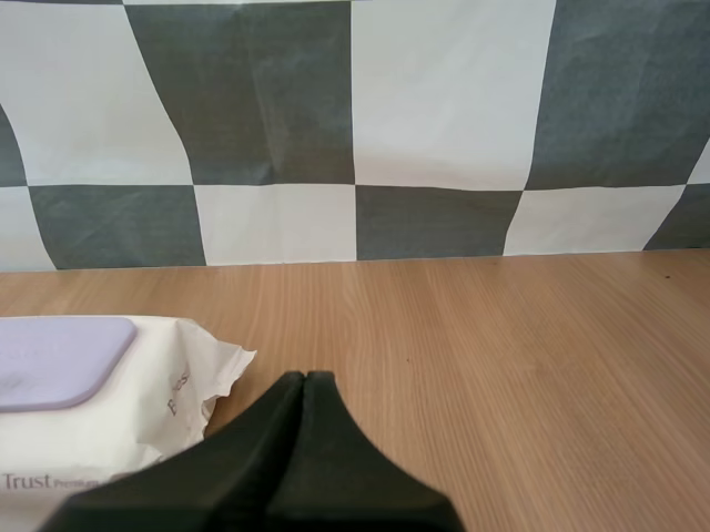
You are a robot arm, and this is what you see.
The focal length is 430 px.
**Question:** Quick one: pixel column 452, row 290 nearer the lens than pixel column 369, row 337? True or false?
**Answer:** false

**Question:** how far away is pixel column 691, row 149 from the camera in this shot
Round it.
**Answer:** 39 cm

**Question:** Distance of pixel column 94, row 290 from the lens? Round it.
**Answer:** 41 cm

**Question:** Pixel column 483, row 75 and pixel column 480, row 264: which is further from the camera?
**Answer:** pixel column 480, row 264

